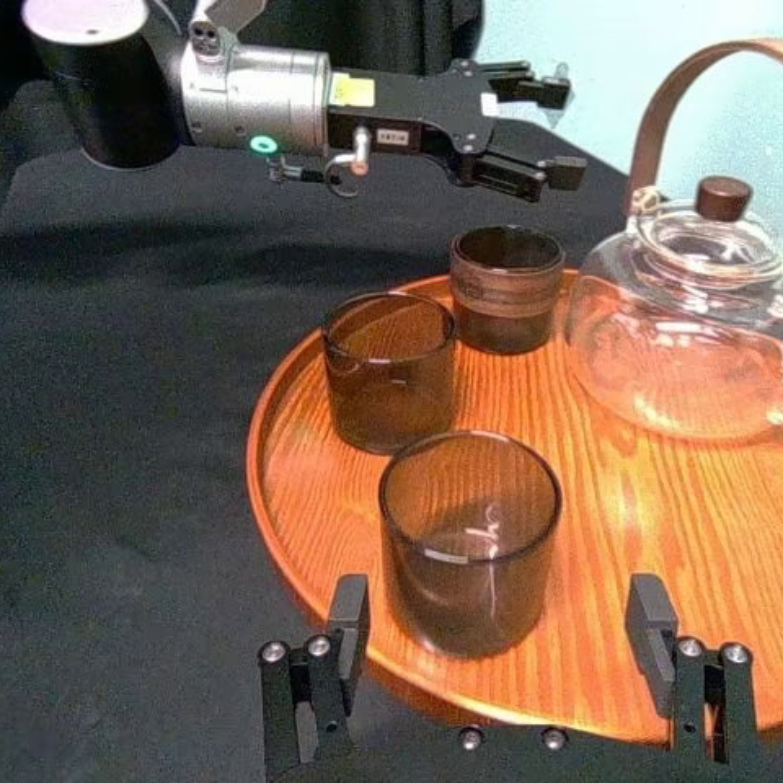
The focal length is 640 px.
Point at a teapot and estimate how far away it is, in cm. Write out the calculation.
Location: (698, 327)
Endpoints: (680, 65), (753, 435)
Size in the image = √((753 − 680)² + (435 − 65)²) = 377 px
Real size ≈ 19.0 cm
Distance from the camera = focal length × real size ÷ size in the image = 640 × 19.0 ÷ 377 = 32.3 cm
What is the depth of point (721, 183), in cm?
31.9
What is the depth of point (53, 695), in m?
0.228
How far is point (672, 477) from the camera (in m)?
0.326
